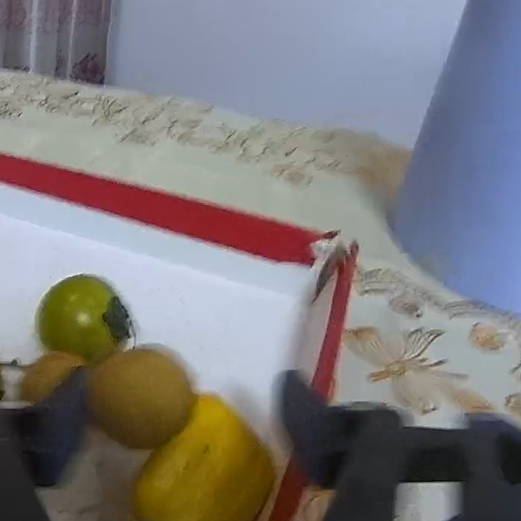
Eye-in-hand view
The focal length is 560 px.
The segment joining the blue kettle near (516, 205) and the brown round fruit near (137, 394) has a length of 25 cm.
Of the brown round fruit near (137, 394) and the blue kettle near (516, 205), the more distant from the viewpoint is the blue kettle.
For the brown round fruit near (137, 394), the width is 3 cm.
